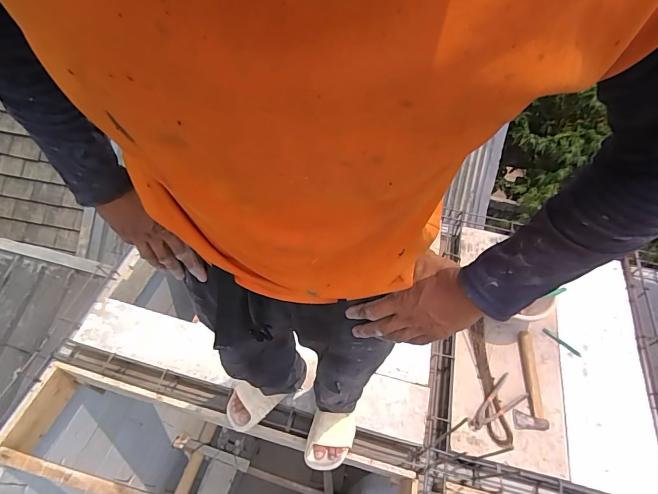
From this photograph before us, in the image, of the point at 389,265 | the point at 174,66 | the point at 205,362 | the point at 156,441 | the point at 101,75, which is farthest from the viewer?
the point at 156,441

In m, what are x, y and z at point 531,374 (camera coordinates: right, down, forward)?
(0.675, 0.426, 1.313)

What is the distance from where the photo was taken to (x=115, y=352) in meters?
1.304

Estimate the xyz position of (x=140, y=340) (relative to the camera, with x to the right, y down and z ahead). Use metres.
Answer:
(-0.638, 0.318, 1.343)

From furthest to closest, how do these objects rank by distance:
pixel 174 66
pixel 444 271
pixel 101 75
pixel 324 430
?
pixel 324 430 > pixel 444 271 > pixel 101 75 > pixel 174 66

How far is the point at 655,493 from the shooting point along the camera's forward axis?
44.42 inches

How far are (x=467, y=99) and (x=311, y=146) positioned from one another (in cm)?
8.0

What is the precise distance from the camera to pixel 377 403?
1255 millimetres

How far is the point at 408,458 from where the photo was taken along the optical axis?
124.0cm

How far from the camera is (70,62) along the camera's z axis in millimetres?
217

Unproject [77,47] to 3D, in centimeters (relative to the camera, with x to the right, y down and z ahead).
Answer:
(-12.8, -10.2, 20.4)

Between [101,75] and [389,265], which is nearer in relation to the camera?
[101,75]

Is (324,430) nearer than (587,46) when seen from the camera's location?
No

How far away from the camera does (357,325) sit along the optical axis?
55.5cm

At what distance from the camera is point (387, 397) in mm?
1264

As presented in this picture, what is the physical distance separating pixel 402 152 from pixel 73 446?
72.14 inches

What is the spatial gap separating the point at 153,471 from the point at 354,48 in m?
2.792

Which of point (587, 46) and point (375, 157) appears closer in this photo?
point (587, 46)

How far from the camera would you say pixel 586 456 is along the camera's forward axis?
119.4cm

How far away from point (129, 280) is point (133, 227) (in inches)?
43.65

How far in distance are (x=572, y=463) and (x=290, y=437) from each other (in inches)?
33.28

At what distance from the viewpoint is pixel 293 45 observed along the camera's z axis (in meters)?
0.167

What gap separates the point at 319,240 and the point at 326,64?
0.532ft
